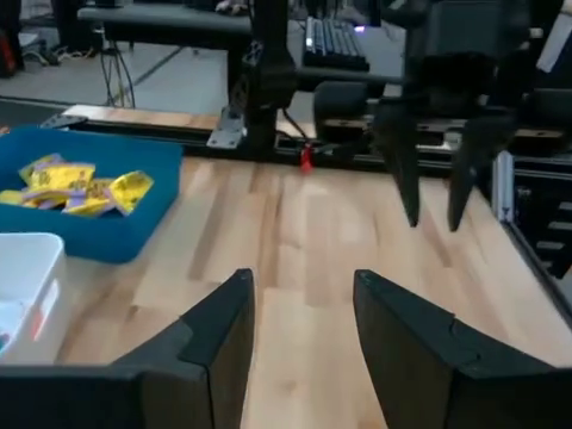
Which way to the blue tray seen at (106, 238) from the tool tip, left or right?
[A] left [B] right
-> A
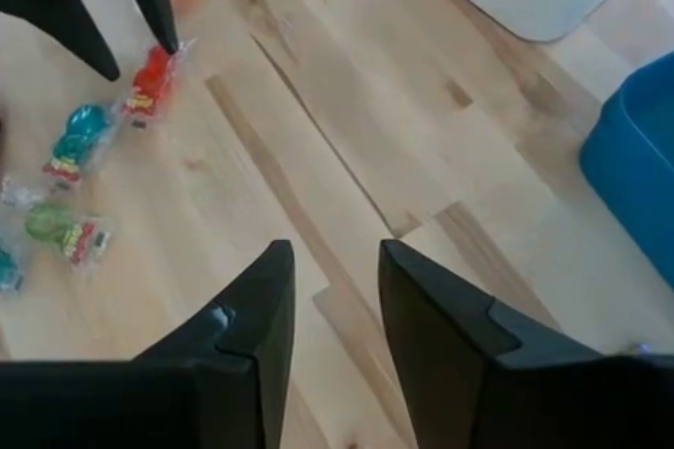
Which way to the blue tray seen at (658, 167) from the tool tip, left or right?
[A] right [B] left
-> A
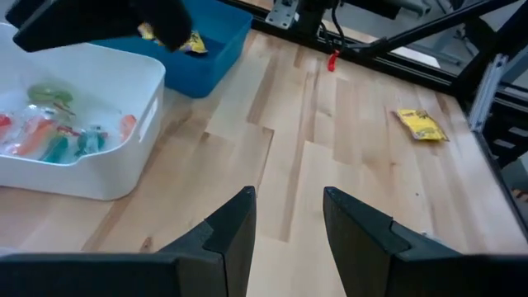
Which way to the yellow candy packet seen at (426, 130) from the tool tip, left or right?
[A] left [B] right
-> B
